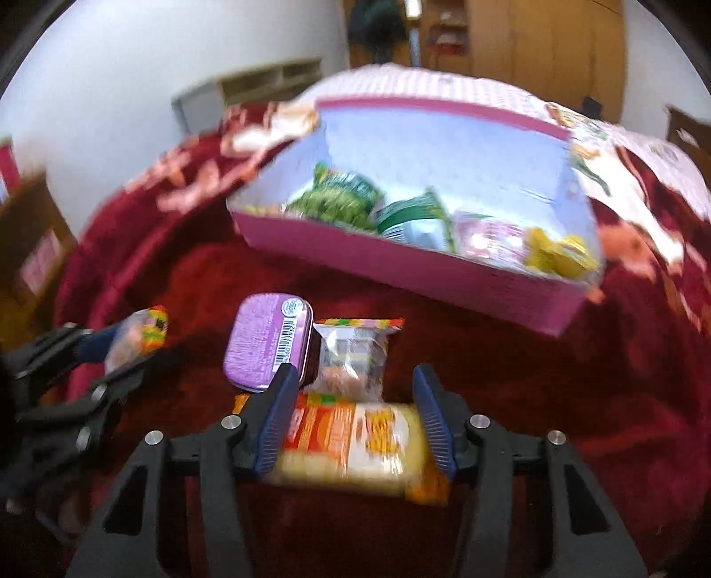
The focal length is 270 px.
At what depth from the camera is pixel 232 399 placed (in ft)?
0.462

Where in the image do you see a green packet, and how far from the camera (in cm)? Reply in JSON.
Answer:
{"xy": [338, 200], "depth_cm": 16.1}

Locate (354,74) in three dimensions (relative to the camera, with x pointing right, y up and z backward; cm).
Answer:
(0.1, 96.1, -88.6)

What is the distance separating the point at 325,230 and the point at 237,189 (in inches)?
6.66

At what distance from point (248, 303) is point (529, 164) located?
274mm

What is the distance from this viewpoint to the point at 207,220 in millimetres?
244

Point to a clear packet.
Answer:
[356, 351]

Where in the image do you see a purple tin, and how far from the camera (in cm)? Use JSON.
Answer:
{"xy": [267, 338], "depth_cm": 14.7}

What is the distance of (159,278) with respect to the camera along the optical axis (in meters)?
0.206

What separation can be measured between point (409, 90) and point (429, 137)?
64.9 centimetres

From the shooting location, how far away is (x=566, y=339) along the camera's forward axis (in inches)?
5.30

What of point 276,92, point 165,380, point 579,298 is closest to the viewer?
point 579,298

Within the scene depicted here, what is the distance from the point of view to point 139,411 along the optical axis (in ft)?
0.431

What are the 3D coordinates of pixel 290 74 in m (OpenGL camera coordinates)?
(-0.448, 1.582, -1.406)

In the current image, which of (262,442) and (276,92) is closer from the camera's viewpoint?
(262,442)

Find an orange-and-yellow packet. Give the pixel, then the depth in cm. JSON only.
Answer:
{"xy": [356, 445], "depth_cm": 9.9}

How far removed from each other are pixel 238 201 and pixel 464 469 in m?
0.251

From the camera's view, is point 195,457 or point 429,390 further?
point 429,390

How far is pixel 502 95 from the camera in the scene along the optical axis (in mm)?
561

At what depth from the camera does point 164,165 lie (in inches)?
15.55

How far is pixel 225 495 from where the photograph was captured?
4.7cm
